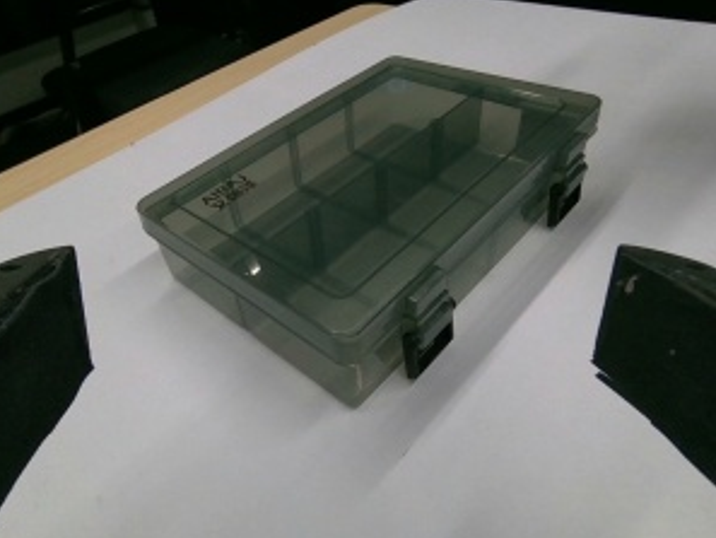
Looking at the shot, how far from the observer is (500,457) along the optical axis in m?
0.188

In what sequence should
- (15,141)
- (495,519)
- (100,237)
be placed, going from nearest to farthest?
1. (495,519)
2. (100,237)
3. (15,141)

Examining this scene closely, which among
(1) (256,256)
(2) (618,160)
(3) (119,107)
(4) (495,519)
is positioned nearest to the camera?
(4) (495,519)

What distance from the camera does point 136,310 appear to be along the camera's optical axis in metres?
0.249

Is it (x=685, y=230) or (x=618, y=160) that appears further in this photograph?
(x=618, y=160)

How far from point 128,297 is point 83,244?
0.063m

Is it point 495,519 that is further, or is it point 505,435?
point 505,435

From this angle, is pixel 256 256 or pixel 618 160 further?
pixel 618 160

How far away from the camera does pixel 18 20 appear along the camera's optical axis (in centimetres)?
145.2

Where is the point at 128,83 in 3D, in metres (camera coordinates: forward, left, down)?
(1.023, 0.469, -0.380)

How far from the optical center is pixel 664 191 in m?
0.295

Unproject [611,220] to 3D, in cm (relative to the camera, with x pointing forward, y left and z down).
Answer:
(28.0, -12.8, -2.5)

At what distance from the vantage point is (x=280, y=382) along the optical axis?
8.47 inches

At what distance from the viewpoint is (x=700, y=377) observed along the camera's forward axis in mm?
79

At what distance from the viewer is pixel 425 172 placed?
299mm

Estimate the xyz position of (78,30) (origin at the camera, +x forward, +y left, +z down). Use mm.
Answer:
(1373, 779, -666)

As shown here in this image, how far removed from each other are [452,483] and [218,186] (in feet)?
0.578

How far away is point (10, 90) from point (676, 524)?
1704mm

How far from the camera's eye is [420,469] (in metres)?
0.186

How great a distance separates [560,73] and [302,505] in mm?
367

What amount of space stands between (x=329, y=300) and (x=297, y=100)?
0.221 metres

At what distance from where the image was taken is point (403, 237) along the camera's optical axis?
27.5 cm

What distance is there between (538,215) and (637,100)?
0.527 ft
